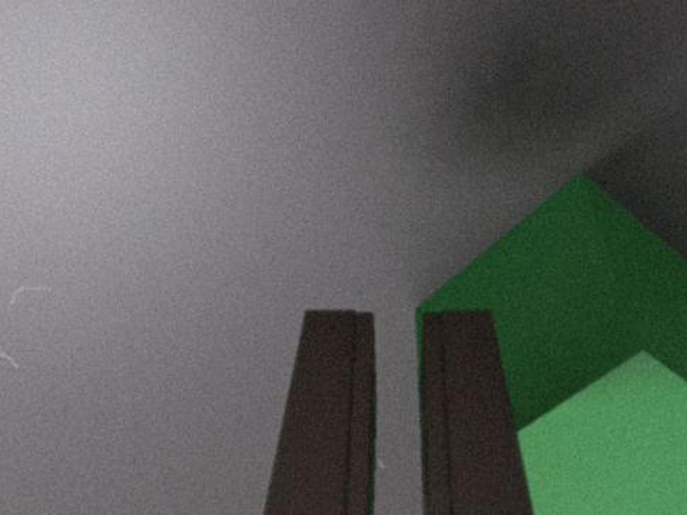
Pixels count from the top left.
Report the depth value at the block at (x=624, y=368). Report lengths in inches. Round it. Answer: 3 inches.
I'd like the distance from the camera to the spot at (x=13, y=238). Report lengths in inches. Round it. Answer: 5 inches.
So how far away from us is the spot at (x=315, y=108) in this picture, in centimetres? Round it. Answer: 11 centimetres.
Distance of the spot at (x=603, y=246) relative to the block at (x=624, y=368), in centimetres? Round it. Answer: 2 centimetres.
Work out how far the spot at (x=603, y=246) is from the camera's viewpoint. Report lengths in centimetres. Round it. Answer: 10 centimetres.
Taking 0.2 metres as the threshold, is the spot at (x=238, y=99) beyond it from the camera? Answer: No.
